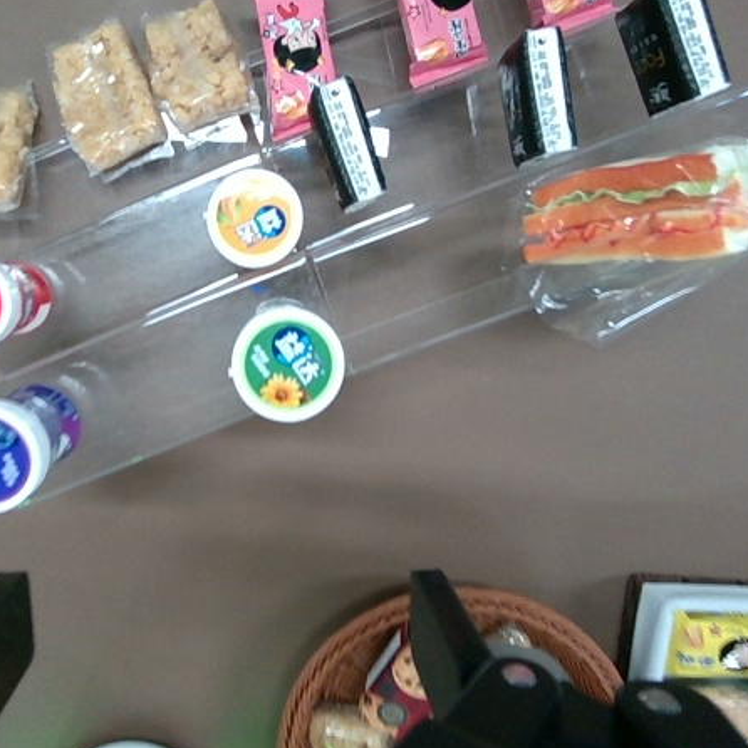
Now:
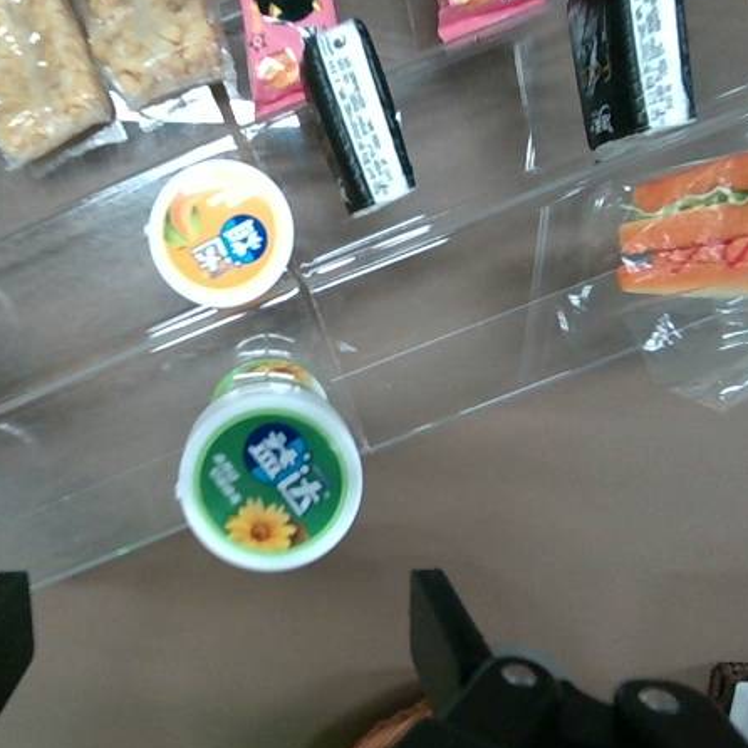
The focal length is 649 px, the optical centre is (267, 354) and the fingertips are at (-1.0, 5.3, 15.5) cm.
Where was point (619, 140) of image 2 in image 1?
[530, 160]
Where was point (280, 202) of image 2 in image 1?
[294, 197]
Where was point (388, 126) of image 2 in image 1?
[367, 149]
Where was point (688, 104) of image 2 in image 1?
[571, 137]
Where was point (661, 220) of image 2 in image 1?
[547, 213]
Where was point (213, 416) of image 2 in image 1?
[254, 322]
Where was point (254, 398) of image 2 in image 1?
[279, 311]
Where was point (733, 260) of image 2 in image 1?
[587, 237]
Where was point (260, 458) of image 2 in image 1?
[281, 348]
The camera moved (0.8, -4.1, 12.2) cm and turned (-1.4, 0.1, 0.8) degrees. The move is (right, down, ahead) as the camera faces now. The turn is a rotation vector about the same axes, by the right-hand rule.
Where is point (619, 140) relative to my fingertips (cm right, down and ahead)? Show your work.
In image 1: (530, 160)
Lens distortion: small
Corrected for the turn = (530, 160) rotated by (1.4, -0.1, -0.8) degrees = (528, 139)
Disparity in x = 528 − 619 = -91 px
Pixels from centre = 528 − 267 = 261 px
Depth = (focal length × move right − pixels from centre × move ahead) / disparity = (649 × 0.8 − 261 × 12.2) / (-91) = (519.2 − 3184.2) / (-91) = -2665 / (-91) = 29.3 cm
Right of the camera ≈ 16.1 cm
Down from the camera ≈ -9.8 cm
Offset = (right, down, depth) − fingertips = (16.1, -9.8, 29.3) − (-1.0, 5.3, 15.5) = (17.1, -15.1, 13.8) cm
Between the fingers? no
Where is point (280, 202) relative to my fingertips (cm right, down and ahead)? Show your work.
In image 1: (294, 197)
Lens distortion: small
Corrected for the turn = (294, 197) rotated by (1.4, -0.1, -0.8) degrees = (291, 180)
Disparity in y = 180 − 202 = -22 px
Pixels from centre = 180 − 354 = -174 px
Depth = (focal length × move down − pixels from centre × move ahead) / disparity = (649 × (-4.1) − (-174) × 12.2) / (-22) = (-2660.9 − (-2122.8)) / (-22) = -538.1 / (-22) = 24.5 cm
Right of the camera = (x − centre x) × depth / focal length = (280 − 267) × 24.5 / 649 = 0.5 cm
Down from the camera = (y − centre y) × depth / focal length = (202 − 354) × 24.5 / 649 = -5.7 cm
Offset = (right, down, depth) − fingertips = (0.5, -5.7, 24.5) − (-1.0, 5.3, 15.5) = (1.5, -11.0, 9.0) cm
Between the fingers? no
